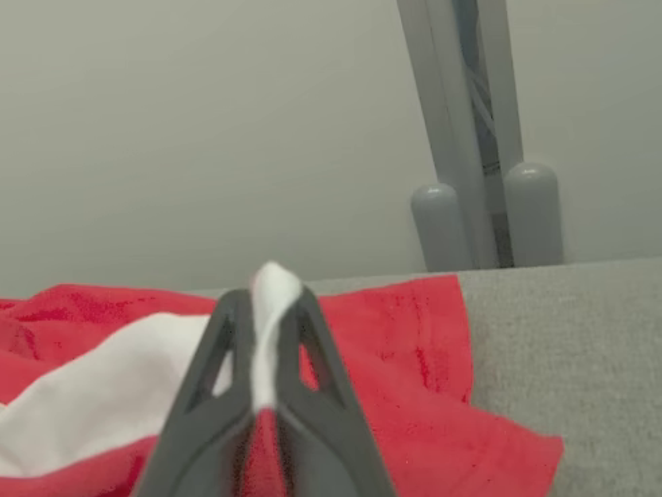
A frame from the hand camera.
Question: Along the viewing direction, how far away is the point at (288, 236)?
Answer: 612 mm.

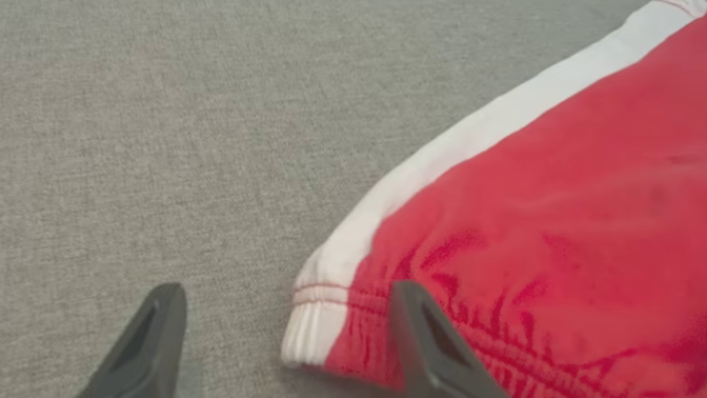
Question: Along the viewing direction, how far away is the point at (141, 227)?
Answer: 148 mm.

